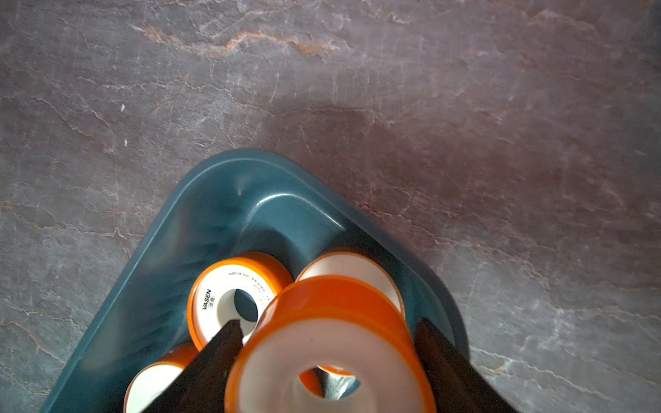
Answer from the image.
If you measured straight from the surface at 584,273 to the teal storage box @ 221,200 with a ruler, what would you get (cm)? 23.4 cm
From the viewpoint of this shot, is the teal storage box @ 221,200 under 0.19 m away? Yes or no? yes
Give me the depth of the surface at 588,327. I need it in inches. 5.8 in
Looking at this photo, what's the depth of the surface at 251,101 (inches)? 7.3 in
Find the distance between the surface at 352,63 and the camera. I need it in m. 0.172 m
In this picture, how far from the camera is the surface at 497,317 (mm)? 155 mm
